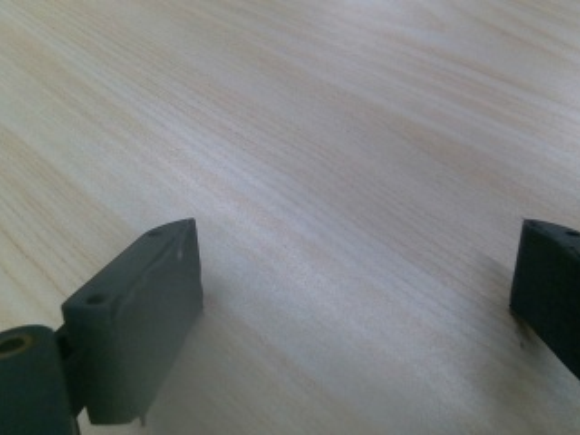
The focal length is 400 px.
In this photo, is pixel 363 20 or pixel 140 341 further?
pixel 363 20

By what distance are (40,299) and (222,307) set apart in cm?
4.7

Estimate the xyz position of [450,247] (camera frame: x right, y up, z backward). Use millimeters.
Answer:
(44, -8, -105)

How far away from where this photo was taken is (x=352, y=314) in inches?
3.89

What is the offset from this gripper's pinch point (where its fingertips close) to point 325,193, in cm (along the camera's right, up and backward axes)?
(-0.7, 1.4, -0.5)

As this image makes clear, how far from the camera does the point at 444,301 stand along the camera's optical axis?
0.10 meters

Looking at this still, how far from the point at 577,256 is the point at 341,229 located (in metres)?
0.06

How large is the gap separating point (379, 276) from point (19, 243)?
10.0cm

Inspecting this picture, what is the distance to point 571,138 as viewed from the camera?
120 mm

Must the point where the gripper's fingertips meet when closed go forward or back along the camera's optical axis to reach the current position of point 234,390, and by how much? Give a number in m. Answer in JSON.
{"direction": "back", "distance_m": 0.019}

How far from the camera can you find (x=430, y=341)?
0.09 m

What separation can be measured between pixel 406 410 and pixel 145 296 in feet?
0.20

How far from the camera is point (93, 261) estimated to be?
0.364 ft

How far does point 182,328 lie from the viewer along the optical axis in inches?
3.18

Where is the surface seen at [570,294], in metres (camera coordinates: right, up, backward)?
(0.050, -0.014, -0.067)

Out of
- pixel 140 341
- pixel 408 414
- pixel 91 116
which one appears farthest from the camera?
pixel 91 116

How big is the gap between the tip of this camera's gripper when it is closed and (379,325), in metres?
0.03

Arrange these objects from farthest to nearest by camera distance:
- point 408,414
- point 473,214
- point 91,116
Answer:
1. point 91,116
2. point 473,214
3. point 408,414

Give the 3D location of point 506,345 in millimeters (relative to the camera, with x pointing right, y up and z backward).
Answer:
(53, -31, -92)

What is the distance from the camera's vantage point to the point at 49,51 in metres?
0.15

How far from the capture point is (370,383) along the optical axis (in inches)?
3.57

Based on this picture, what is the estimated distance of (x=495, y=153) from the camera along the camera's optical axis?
0.12 meters

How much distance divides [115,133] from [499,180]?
0.403 feet

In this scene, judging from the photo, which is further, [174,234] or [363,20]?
[363,20]

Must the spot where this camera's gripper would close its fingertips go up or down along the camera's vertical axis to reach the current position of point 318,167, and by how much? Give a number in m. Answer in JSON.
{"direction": "up", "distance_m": 0.022}

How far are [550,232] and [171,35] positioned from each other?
0.15 m

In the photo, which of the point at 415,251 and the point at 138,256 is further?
the point at 415,251
